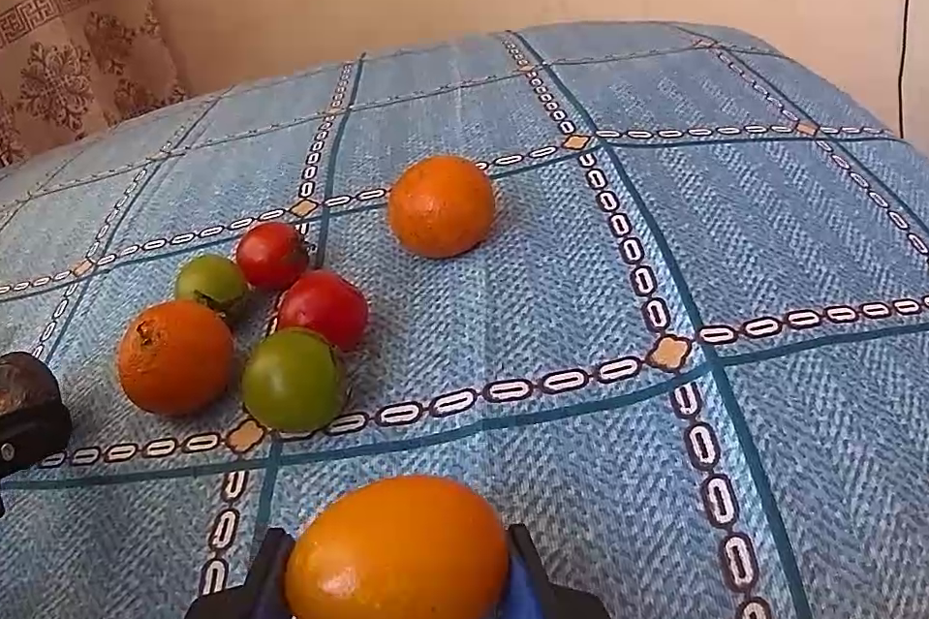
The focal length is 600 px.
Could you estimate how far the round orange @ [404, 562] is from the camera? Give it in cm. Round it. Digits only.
10
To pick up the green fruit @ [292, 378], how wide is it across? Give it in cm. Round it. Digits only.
3
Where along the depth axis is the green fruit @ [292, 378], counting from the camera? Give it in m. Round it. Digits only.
0.16
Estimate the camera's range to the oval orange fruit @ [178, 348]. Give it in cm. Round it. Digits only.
17
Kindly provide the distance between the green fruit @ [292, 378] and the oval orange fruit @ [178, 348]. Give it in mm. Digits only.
41
